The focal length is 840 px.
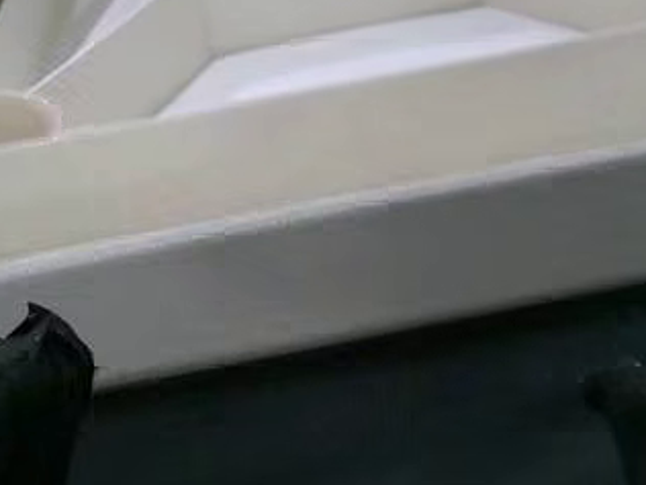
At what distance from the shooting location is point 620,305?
0.166 metres

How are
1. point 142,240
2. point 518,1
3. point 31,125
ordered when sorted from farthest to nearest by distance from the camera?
point 518,1 → point 31,125 → point 142,240

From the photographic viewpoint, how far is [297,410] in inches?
6.18

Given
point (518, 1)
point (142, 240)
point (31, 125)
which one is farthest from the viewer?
point (518, 1)

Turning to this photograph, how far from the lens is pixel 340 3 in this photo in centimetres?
27.1

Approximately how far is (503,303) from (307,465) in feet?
0.163

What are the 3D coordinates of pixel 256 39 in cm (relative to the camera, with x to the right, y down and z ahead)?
(-2.2, -6.5, 27.3)

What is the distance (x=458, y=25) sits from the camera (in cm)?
27.2

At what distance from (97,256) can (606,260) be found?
0.094 m

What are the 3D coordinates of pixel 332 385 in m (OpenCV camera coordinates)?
(0.002, 0.027, 0.160)

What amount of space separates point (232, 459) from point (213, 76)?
14.7cm

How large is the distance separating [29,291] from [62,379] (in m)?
0.059

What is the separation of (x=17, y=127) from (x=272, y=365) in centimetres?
8.7

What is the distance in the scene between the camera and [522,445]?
0.482 feet

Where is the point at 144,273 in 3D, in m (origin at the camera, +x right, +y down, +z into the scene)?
(-0.031, 0.005, 0.145)

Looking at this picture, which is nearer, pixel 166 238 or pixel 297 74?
pixel 166 238

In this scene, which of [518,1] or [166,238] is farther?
[518,1]

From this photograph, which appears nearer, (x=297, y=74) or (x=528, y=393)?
(x=528, y=393)

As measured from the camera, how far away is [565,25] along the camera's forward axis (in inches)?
10.14

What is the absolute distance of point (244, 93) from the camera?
0.837ft

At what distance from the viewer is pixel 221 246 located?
0.474ft

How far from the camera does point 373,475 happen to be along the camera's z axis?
0.477ft
